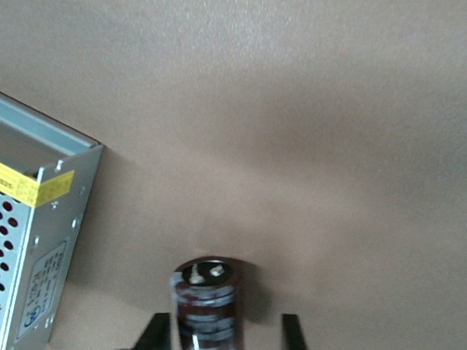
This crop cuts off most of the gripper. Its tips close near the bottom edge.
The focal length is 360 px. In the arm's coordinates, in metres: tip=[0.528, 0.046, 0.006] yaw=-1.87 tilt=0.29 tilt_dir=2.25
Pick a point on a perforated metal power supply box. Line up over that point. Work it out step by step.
Perforated metal power supply box: at (3, 252)
Spot straight below the gripper: (224, 345)
Gap right in the image ≈ -0.078 m
Gap up in the image ≈ 0.055 m
Image right, in the arm's axes = (cos(yaw), sin(yaw)) = (cos(-1.87), sin(-1.87)) = (-0.295, -0.956)
Image up, in the arm's axes = (-sin(yaw), cos(yaw)) = (0.956, -0.295)
Move = gap right × image right + gap up × image up = -0.078 × (-0.295, -0.956) + 0.055 × (0.956, -0.295) = (0.076, 0.058) m
Target = tip + move = (0.528, 0.046) + (0.076, 0.058) = (0.604, 0.104) m
Length of the move = √(0.076² + 0.058²) = 0.096 m
Lined up before moving (within 0.02 m)? 0.096 ≥ 0.02, so no
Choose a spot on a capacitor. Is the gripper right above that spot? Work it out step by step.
Capacitor: at (209, 318)
Spot straight below the gripper: (224, 345)
Gap right in the image ≈ -0.001 m
Gap up in the image ≈ 0.025 m
Image right, in the arm's axes = (cos(yaw), sin(yaw)) = (cos(-1.87), sin(-1.87)) = (-0.295, -0.956)
Image up, in the arm's axes = (-sin(yaw), cos(yaw)) = (0.956, -0.295)
Move = gap right × image right + gap up × image up = -0.001 × (-0.295, -0.956) + 0.025 × (0.956, -0.295) = (0.024, -0.006) m
Target = tip + move = (0.528, 0.046) + (0.024, -0.006) = (0.552, 0.040) m
Length of the move = √(0.024² + (-0.006)²) = 0.025 m
Lined up (within 0.02 m)? 0.025 ≥ 0.02, so no
